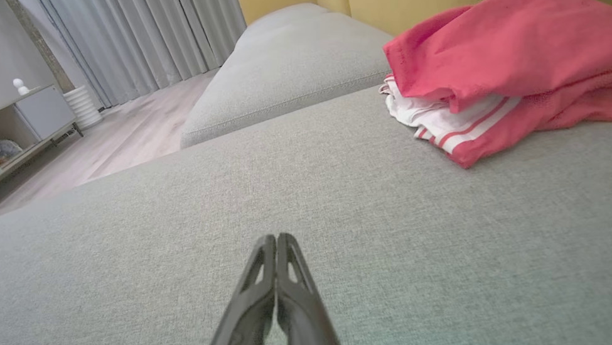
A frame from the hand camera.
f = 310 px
depth of the spot at (183, 203)	276 mm.
farther of the spot at (257, 108) and the spot at (400, 169)	The spot at (257, 108).
camera depth of the spot at (361, 332)	146 mm.
distance from the spot at (470, 225) to the spot at (455, 268)	33 mm.
distance camera to the spot at (470, 225)	185 mm.
